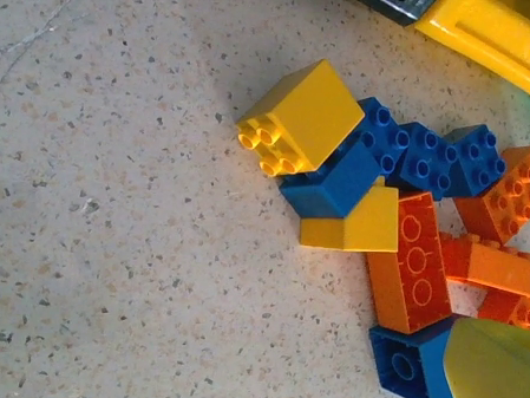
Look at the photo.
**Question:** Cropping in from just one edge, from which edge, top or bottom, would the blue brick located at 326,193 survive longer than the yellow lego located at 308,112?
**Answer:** top

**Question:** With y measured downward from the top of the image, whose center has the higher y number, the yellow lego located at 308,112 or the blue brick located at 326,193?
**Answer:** the blue brick

